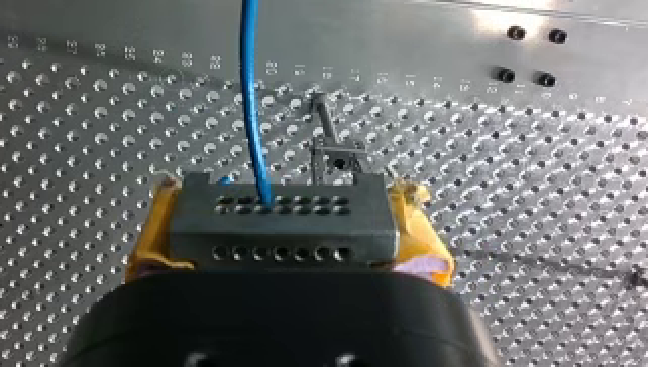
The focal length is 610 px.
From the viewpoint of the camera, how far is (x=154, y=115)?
1.507 ft

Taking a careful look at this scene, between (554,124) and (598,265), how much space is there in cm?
15.1

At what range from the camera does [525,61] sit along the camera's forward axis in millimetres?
466

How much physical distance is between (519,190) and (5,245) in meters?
0.433

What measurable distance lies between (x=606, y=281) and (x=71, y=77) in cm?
48.5

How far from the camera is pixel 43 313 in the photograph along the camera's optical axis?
0.536m

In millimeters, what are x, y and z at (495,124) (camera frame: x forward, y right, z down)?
(482, 133, -46)

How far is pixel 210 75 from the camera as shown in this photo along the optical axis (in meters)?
0.452

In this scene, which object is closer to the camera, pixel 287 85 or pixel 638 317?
pixel 287 85

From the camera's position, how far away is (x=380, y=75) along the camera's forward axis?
18.03 inches

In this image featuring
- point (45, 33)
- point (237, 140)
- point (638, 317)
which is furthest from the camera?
point (638, 317)

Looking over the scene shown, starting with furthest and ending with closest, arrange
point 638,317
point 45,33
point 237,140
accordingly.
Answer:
point 638,317
point 237,140
point 45,33

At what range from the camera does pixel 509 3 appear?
0.450m

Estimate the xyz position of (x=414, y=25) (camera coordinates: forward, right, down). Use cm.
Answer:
(44.5, 6.6, -11.5)

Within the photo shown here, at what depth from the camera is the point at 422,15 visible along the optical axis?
442mm

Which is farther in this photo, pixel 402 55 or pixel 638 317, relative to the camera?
pixel 638 317

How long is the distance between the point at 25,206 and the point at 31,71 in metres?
0.117

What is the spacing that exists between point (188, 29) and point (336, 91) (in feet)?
0.389

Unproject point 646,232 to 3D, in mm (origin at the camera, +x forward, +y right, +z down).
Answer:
(538, 274, 42)

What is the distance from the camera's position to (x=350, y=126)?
0.475 metres

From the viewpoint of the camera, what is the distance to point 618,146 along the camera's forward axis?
1.626 feet

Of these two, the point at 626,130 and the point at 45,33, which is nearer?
the point at 45,33

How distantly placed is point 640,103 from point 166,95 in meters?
0.361
